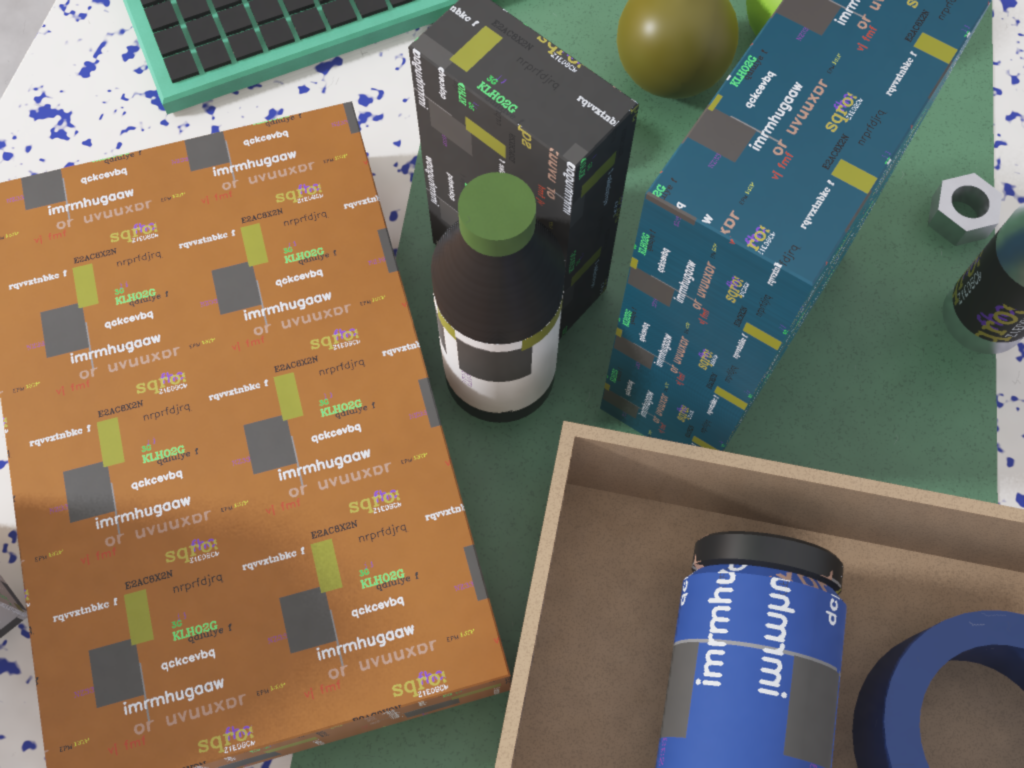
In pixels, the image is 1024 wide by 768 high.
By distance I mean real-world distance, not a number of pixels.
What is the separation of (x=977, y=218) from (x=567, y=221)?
257mm

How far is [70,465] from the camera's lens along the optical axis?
0.517 meters

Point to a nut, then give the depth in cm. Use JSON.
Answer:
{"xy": [968, 195], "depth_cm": 62.2}

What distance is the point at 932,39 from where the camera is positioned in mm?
411

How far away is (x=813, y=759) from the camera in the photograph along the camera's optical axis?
1.501ft

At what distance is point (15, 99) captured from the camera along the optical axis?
0.654m

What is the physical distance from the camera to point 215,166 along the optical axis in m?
0.575

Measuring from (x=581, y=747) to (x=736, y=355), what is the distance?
0.200 metres

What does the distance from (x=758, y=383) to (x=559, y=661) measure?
0.559 feet

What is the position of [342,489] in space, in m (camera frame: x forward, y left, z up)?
(0.513, 0.076, -0.048)

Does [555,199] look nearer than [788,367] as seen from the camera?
Yes

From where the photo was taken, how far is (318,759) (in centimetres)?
52.1

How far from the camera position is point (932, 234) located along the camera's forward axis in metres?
0.622

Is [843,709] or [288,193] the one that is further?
[288,193]

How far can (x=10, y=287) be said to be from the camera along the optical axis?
55.0 centimetres

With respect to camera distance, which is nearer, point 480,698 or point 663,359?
point 663,359

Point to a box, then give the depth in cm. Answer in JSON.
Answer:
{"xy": [524, 132], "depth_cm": 45.0}

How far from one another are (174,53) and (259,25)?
0.051 m

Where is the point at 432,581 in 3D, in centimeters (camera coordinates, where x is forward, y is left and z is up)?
(49.8, 3.5, -8.6)
